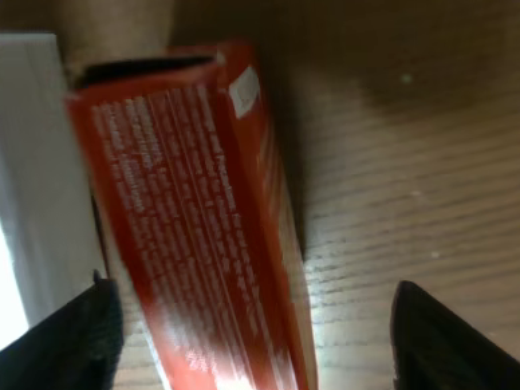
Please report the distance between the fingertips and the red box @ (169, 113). roughly 0.05 meters
